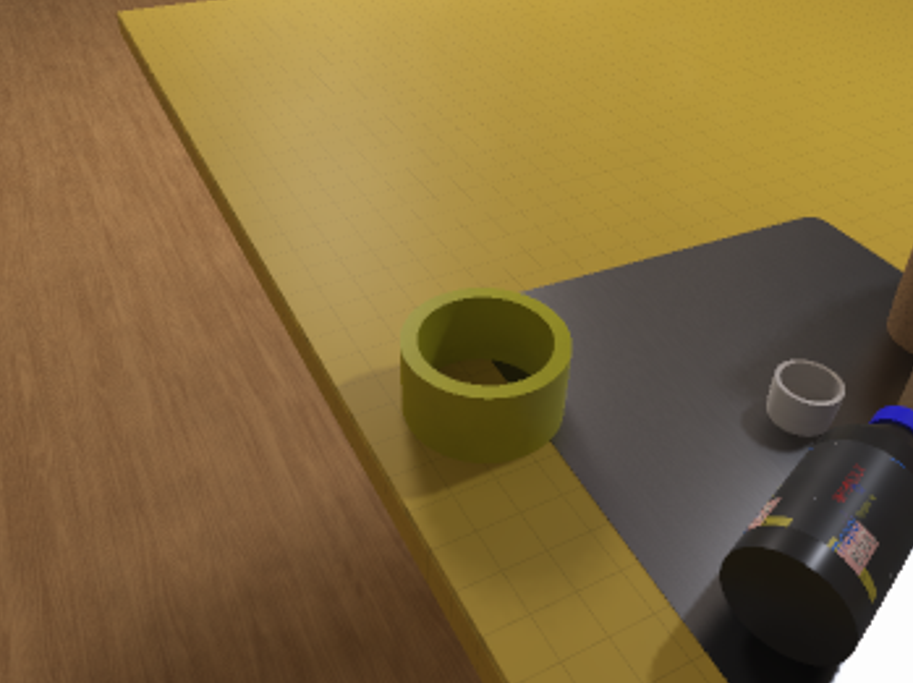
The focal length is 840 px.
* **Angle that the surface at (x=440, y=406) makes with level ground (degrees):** 90
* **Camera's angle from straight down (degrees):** 50
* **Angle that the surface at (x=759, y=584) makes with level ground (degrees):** 90
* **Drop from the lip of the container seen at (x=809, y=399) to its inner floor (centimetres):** 1.9
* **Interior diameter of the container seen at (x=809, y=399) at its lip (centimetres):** 3.2
